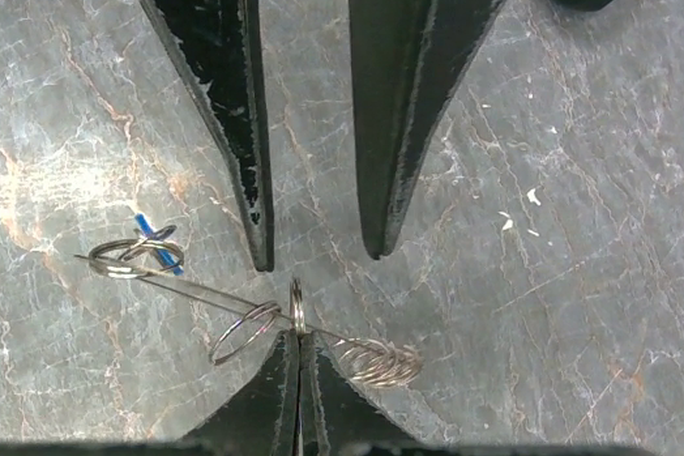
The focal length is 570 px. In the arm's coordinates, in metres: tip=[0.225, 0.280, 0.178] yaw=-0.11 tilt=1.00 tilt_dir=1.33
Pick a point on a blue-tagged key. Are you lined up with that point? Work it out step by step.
Blue-tagged key: at (157, 235)
Going straight down, the gripper lands at: (247, 336)
Gap right in the picture ≈ -0.049 m
Gap up in the picture ≈ 0.055 m
Picture right, in the arm's axes = (cos(yaw), sin(yaw)) = (cos(-0.11), sin(-0.11)) = (0.994, -0.110)
Picture up, in the arm's axes = (-sin(yaw), cos(yaw)) = (0.110, 0.994)
Move = gap right × picture right + gap up × picture up = -0.049 × (0.994, -0.110) + 0.055 × (0.110, 0.994) = (-0.043, 0.060) m
Target = tip + move = (0.225, 0.280) + (-0.043, 0.060) = (0.182, 0.340) m
Length of the move = √((-0.043)² + 0.060²) = 0.074 m
Lined up (within 0.02 m)? 0.074 ≥ 0.02, so no
